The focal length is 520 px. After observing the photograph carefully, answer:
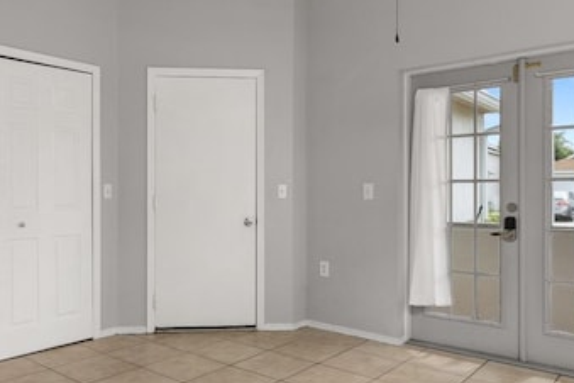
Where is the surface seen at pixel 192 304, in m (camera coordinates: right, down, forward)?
(-0.77, 0.90, 4.08)

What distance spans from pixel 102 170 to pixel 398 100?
7.54 ft

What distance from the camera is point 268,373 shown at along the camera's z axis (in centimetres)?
320

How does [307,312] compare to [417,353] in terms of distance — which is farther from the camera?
[307,312]

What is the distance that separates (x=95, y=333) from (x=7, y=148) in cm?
151

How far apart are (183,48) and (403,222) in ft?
7.10

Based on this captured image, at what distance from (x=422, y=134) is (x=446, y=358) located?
1.58m

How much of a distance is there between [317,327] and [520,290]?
1.56 metres

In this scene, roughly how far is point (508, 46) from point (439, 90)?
52 centimetres

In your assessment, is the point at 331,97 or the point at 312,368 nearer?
the point at 312,368

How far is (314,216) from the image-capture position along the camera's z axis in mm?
4358

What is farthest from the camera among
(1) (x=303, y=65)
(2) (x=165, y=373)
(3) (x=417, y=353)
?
(1) (x=303, y=65)

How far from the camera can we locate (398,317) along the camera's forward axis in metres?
3.92

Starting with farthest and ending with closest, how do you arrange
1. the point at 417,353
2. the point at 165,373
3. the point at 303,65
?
1. the point at 303,65
2. the point at 417,353
3. the point at 165,373

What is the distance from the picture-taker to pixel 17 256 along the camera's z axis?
3.38 metres

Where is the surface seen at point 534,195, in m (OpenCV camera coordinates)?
(1.58, 0.03, 3.51)

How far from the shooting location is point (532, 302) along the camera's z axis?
3.50 m

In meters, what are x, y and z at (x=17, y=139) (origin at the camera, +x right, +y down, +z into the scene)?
(-1.83, -0.35, 3.38)

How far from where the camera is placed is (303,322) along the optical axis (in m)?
4.35

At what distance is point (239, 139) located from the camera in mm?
4162

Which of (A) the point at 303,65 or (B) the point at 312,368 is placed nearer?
(B) the point at 312,368

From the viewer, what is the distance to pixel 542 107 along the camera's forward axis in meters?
3.50

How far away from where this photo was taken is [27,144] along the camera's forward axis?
3.44 metres
